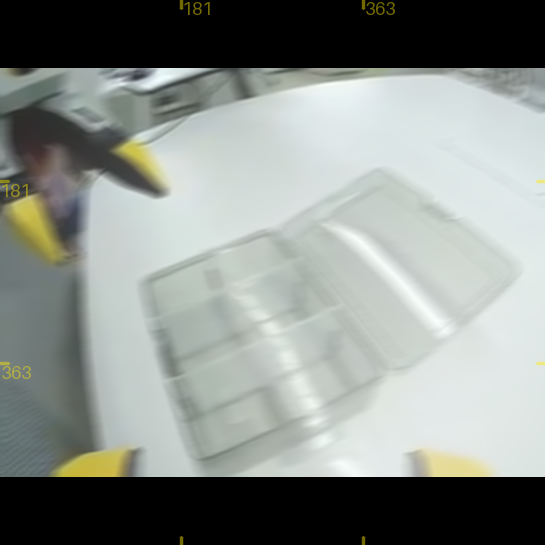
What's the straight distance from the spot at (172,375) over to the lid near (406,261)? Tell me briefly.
Somewhere around 0.184m.
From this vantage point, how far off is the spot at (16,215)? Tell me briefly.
Roughly 0.149m from the viewpoint.
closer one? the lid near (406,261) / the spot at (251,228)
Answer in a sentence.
That would be the lid near (406,261).
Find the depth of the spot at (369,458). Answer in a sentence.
The camera is 0.187m from the spot at (369,458).
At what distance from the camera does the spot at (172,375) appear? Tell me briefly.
Around 0.205m.
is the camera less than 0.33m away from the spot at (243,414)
Yes.
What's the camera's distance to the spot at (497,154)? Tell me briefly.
0.480m, roughly.
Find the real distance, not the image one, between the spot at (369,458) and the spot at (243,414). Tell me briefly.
Roughly 0.090m in a straight line.
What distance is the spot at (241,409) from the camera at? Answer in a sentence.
Its depth is about 0.222m.
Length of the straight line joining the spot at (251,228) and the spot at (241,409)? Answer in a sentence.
They're about 0.211m apart.
